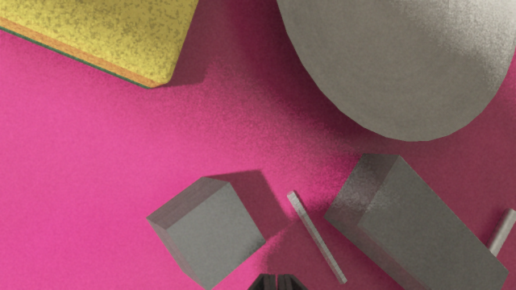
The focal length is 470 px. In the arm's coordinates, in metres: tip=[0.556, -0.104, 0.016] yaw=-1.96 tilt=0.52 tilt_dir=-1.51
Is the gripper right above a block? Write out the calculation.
Block: pixel (206, 230)
Spot straight below the gripper: (234, 258)
Gap right in the image: about -0.011 m
Gap up in the image: about 0.012 m
Image right, in the arm's axes = (cos(yaw), sin(yaw)) = (cos(-1.96), sin(-1.96)) = (-0.379, -0.925)
Image up, in the arm's axes = (-sin(yaw), cos(yaw)) = (0.925, -0.379)
Move = gap right * image right + gap up * image up = -0.011 * (-0.379, -0.925) + 0.012 * (0.925, -0.379) = (0.015, 0.006) m
Target = tip + move = (0.556, -0.104) + (0.015, 0.006) = (0.571, -0.098) m
Distance to move = sqrt(0.015^2 + 0.006^2) = 0.016 m
Lined up (within 0.02 m)? 0.016 < 0.02, so yes
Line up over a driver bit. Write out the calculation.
Driver bit: pixel (316, 237)
Spot straight below the gripper: (234, 258)
Gap right in the image: about 0.055 m
Gap up in the image: about 0.000 m
Image right, in the arm's axes = (cos(yaw), sin(yaw)) = (cos(-1.96), sin(-1.96)) = (-0.379, -0.925)
Image up, in the arm's axes = (-sin(yaw), cos(yaw)) = (0.925, -0.379)
Move = gap right * image right + gap up * image up = 0.055 * (-0.379, -0.925) + 0.000 * (0.925, -0.379) = (-0.021, -0.051) m
Target = tip + move = (0.556, -0.104) + (-0.021, -0.051) = (0.535, -0.155) m
Distance to move = sqrt((-0.021)^2 + (-0.051)^2) = 0.055 m
Lined up already (within 0.02 m)? 0.055 >= 0.02, so no
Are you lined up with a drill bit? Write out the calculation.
Drill bit: pixel (501, 231)
Spot straight below the gripper: (234, 258)
Gap right in the image: about 0.190 m
Gap up in the image: about -0.005 m (measured in the arm's xy plane; from this camera angle, the point appears above the landing spot)
Image right, in the arm's axes = (cos(yaw), sin(yaw)) = (cos(-1.96), sin(-1.96)) = (-0.379, -0.925)
Image up, in the arm's axes = (-sin(yaw), cos(yaw)) = (0.925, -0.379)
Move = gap right * image right + gap up * image up = 0.190 * (-0.379, -0.925) + (-0.005) * (0.925, -0.379) = (-0.077, -0.174) m
Target = tip + move = (0.556, -0.104) + (-0.077, -0.174) = (0.479, -0.278) m
Distance to move = sqrt((-0.077)^2 + (-0.174)^2) = 0.190 m
Lined up (within 0.02 m)? 0.190 >= 0.02, so no
